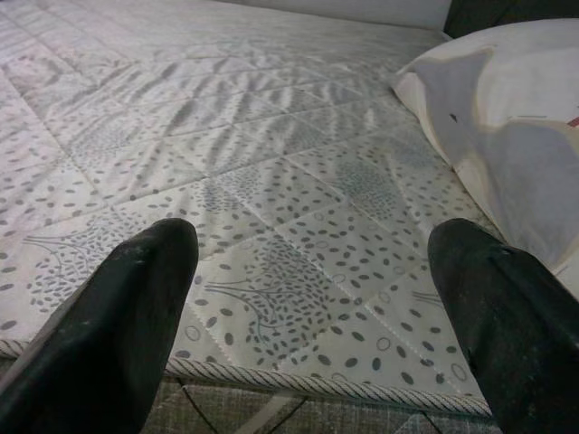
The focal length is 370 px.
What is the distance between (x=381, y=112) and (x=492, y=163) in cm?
27.0

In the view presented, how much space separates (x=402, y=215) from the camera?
372 millimetres

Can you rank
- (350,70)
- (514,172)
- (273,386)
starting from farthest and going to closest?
1. (350,70)
2. (514,172)
3. (273,386)

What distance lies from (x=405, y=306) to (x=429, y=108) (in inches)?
13.83

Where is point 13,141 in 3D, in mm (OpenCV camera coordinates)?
(-295, -79, 387)

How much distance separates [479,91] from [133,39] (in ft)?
2.204

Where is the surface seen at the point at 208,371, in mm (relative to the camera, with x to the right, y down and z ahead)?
(-49, 90, 215)

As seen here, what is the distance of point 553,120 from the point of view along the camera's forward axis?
1.005 feet

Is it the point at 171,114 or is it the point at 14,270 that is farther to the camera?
the point at 171,114

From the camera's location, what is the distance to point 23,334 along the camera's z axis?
0.219 metres

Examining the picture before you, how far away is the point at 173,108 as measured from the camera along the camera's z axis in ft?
1.630

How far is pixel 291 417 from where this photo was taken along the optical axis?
0.699 ft

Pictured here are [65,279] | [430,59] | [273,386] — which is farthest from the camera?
[430,59]

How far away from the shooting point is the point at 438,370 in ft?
0.768

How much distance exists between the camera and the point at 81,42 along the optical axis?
699 mm

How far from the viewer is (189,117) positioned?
1.591 feet

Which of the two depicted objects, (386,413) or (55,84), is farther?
(55,84)

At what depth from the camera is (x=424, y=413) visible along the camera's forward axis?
0.708 ft

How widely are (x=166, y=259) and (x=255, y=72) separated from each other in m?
0.651

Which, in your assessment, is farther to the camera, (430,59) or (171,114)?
(430,59)

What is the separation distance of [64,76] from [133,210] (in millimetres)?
368

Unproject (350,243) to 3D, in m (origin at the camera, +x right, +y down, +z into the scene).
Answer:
(0.050, 0.023, 0.322)

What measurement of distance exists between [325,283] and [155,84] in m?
0.447
